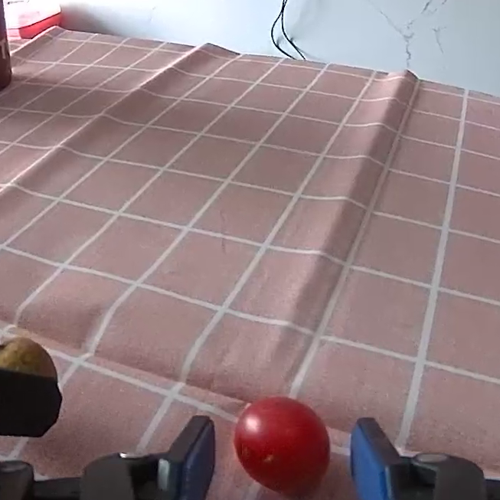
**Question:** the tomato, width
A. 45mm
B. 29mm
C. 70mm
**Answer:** B

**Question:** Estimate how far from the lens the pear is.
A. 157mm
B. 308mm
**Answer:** A

